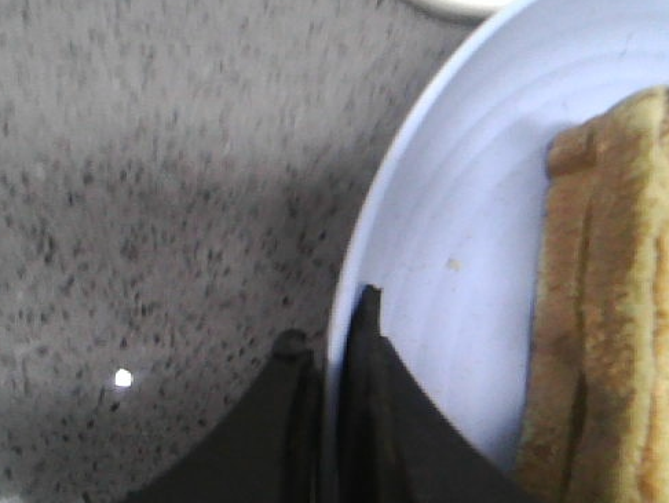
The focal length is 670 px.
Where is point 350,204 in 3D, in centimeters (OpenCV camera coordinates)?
(0.4, -1.3, 18.6)

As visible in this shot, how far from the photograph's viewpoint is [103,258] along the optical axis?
0.568 feet

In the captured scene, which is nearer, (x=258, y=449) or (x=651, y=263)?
(x=258, y=449)

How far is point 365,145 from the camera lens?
0.190 metres

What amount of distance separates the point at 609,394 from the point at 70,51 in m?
0.158

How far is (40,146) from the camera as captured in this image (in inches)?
6.91

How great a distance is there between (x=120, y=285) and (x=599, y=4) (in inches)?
5.40

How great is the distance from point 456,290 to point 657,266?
0.158ft

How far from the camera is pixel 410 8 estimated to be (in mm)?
200

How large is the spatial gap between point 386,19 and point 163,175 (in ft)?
0.262

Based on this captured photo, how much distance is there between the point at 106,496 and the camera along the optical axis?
163 millimetres

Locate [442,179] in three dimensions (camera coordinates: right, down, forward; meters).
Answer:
(0.027, -0.018, 0.170)

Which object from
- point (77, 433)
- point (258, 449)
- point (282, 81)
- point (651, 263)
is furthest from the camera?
point (282, 81)

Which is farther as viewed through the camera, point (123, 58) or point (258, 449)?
point (123, 58)

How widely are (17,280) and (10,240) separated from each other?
0.010 m

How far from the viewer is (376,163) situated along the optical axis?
0.190 m

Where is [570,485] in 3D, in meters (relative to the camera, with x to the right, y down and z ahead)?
(0.050, 0.050, 0.146)

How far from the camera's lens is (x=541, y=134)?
18.5 centimetres

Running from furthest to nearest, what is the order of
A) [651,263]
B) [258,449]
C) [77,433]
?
1. [77,433]
2. [651,263]
3. [258,449]

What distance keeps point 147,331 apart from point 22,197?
0.153 ft

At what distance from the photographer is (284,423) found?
0.286ft

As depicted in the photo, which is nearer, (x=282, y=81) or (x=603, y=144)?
(x=603, y=144)

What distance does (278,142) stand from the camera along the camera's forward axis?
0.186 m
